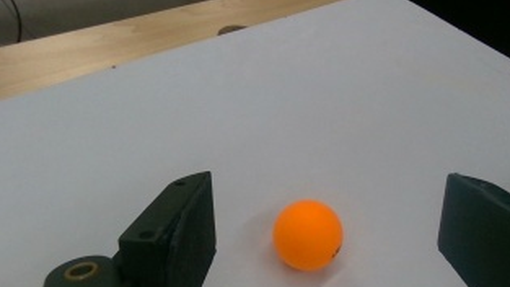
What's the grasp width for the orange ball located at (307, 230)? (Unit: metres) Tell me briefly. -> That'd be about 0.038 meters.
